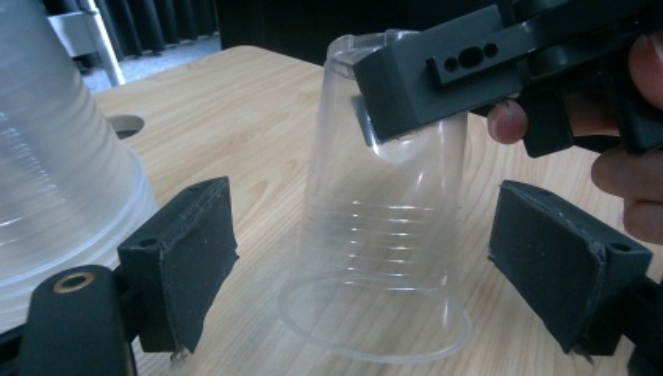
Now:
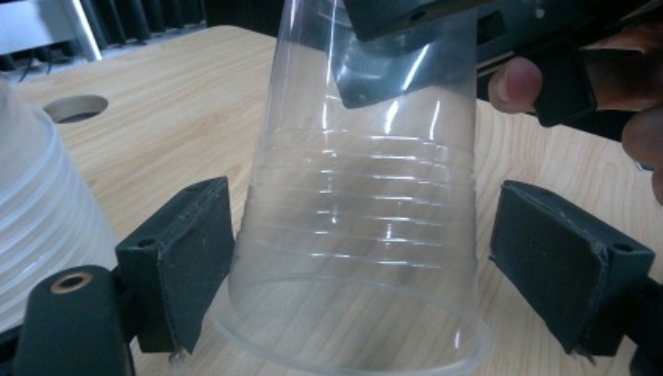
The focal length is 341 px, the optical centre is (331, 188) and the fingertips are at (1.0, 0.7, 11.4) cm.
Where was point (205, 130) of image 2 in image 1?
[233, 148]
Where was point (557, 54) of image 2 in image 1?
[543, 100]
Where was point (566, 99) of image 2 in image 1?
[550, 134]
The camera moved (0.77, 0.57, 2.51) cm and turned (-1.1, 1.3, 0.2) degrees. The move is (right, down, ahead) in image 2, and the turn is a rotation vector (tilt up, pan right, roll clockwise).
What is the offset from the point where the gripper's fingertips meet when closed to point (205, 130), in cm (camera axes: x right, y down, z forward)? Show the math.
Match in image 1: (233, 148)
Lens distortion: small
Without the rotation = (233, 148) rotated by (1.1, -1.3, -0.2) degrees = (224, 141)
Disparity in x = 224 - 205 = 19 px
Pixels from centre = 224 - 331 = -107 px
Depth = (focal length * move right - pixels from centre * move ahead) / disparity = (341 * 0.77 - (-107) * 2.51) / 19 = (262.57 - (-268.57)) / 19 = 531.14 / 19 = 28.0 cm
Right of the camera = (x - centre x) * depth / focal length = (205 - 331) * 28.0 / 341 = -10.3 cm
Down from the camera = (y - centre y) * depth / focal length = (130 - 188) * 28.0 / 341 = -4.8 cm
Offset = (right, down, depth) - fingertips = (-10.3, -4.8, 28.0) - (1.0, 0.7, 11.4) = (-11.3, -5.5, 16.6) cm
Between the fingers? no
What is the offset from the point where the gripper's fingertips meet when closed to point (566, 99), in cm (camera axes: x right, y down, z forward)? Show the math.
Match in image 1: (550, 134)
Lens distortion: small
Without the rotation = (550, 134) rotated by (1.1, -1.3, -0.2) degrees = (540, 127)
Disparity in y = 127 - 99 = 28 px
Pixels from centre = 127 - 188 = -61 px
Depth = (focal length * move down - pixels from centre * move ahead) / disparity = (341 * 0.57 - (-61) * 2.51) / 28 = (194.37 - (-153.11)) / 28 = 347.48 / 28 = 12.4 cm
Right of the camera ≈ 8.7 cm
Down from the camera ≈ -3.3 cm
Offset = (right, down, depth) - fingertips = (8.7, -3.3, 12.4) - (1.0, 0.7, 11.4) = (7.7, -4.0, 1.0) cm
Between the fingers? no
